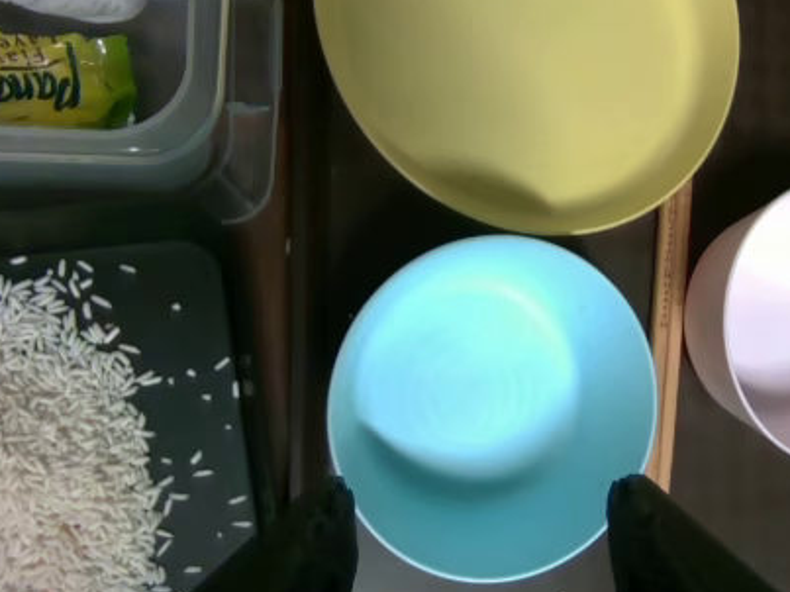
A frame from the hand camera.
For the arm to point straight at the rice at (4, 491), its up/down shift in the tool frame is 8.2 cm down.
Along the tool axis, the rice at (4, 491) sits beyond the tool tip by 8.6 cm.
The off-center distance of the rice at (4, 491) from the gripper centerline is 15.6 cm left.
